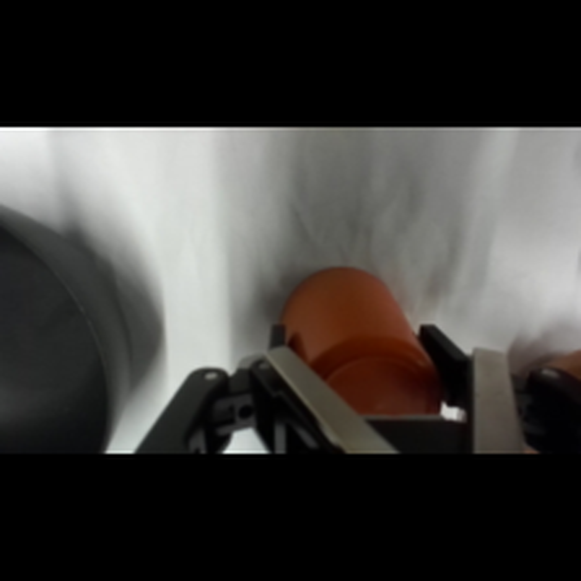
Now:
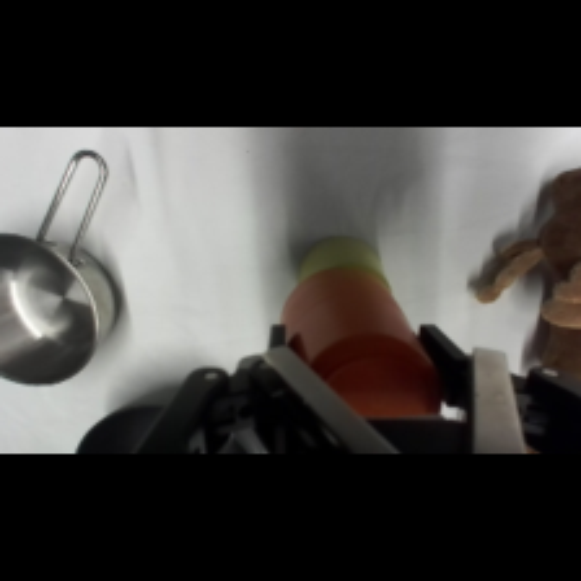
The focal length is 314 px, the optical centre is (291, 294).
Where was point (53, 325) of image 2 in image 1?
out of view
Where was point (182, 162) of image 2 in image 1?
out of view
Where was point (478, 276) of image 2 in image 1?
out of view
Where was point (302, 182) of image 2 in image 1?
out of view
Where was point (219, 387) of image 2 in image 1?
on the gripper
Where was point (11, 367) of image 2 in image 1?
out of view
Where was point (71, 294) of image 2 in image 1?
out of view
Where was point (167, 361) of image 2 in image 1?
out of view
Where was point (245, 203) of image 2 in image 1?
out of view
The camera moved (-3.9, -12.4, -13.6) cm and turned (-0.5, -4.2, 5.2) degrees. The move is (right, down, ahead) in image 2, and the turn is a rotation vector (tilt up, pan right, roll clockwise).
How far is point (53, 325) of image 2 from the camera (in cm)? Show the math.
Match in image 1: out of view, so can't triangulate
Depth by eye: about 31.5 cm
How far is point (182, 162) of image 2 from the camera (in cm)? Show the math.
Match in image 1: out of view, so can't triangulate
Depth by eye: about 27.0 cm
